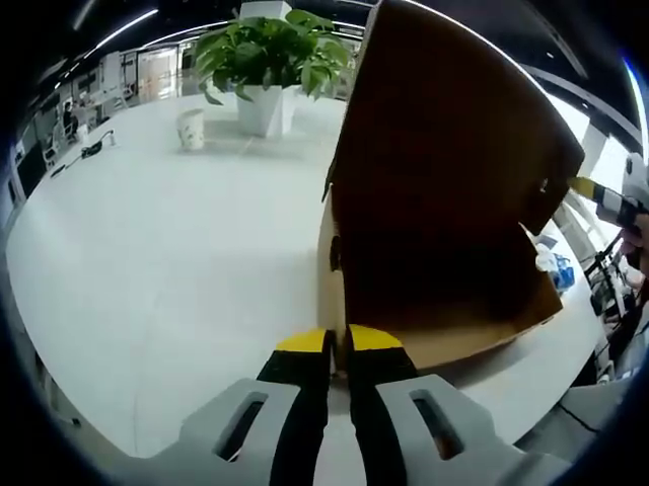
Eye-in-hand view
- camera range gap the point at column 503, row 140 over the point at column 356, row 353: 56 mm
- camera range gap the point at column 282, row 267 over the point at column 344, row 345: 128 mm
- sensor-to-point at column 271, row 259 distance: 231 mm
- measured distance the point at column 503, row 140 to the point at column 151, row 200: 467 mm
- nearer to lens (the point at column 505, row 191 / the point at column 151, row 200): The point at column 505, row 191
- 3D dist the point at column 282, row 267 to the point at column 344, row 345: 143 mm
